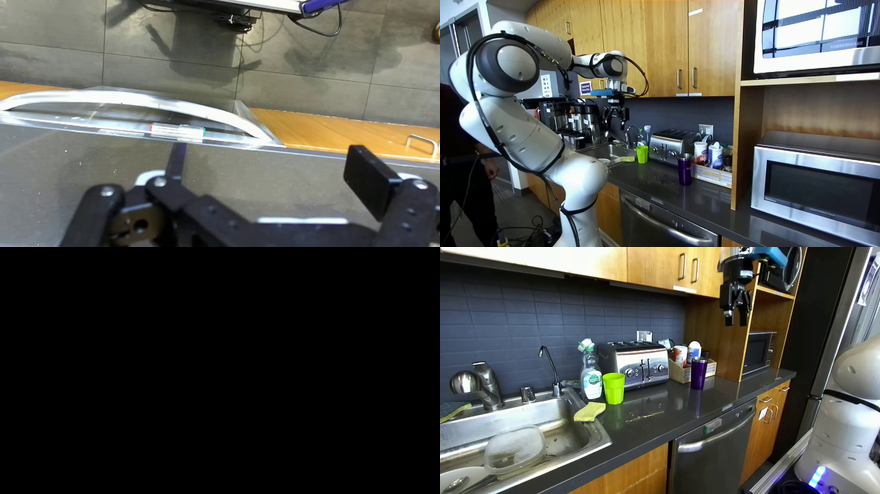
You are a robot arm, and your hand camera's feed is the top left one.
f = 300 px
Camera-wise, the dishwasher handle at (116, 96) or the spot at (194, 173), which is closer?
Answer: The spot at (194, 173).
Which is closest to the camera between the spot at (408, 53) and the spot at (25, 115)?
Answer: The spot at (25, 115).
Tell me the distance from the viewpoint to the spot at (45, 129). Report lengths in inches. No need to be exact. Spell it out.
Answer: Nineteen inches.
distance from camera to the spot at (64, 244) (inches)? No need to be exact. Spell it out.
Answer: Three inches.
